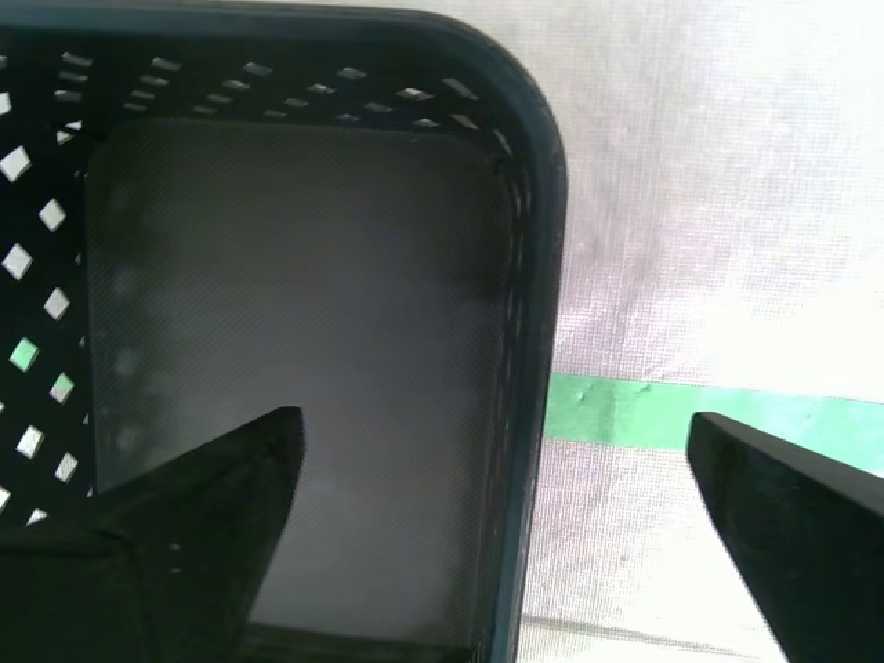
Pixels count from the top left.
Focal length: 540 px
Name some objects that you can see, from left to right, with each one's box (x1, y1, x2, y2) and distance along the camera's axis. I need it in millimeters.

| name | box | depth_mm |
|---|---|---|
| black plastic basket | [0, 4, 566, 662] | 148 |
| green tape strip | [544, 374, 884, 472] | 150 |

